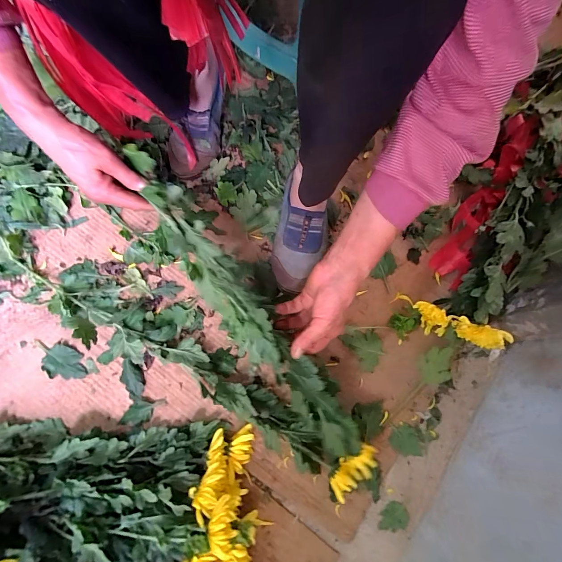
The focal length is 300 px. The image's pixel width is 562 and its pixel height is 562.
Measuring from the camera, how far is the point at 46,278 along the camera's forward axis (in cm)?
50.8

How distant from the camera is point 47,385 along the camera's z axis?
1.547 feet

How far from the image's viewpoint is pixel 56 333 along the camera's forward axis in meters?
0.495

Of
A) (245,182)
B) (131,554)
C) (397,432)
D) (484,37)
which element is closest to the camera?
(484,37)

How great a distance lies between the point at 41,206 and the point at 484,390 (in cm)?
80.0

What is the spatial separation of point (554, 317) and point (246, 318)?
1.279 ft

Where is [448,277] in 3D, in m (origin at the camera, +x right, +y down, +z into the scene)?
(0.278, -0.006, 0.505)

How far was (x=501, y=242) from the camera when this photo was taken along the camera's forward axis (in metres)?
0.458

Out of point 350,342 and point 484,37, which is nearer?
point 484,37

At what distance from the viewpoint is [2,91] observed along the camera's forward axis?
1.003 feet

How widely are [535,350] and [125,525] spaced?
1.939 feet

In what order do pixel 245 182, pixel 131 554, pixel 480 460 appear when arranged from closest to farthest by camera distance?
1. pixel 131 554
2. pixel 480 460
3. pixel 245 182

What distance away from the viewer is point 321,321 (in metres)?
0.359

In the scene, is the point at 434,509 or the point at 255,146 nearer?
the point at 434,509

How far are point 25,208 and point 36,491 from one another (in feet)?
1.419

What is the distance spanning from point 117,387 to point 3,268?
0.277 meters

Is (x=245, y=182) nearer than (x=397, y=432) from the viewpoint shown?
No

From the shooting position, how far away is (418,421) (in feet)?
1.540

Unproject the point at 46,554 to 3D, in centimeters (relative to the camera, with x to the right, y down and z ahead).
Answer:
(-26.8, 31.3, 34.9)

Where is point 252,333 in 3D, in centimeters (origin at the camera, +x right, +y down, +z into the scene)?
(-3.9, 7.1, 40.8)

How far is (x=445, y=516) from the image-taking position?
1.300 feet

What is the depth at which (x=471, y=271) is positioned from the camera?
47.2cm

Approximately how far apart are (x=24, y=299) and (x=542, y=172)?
2.832ft
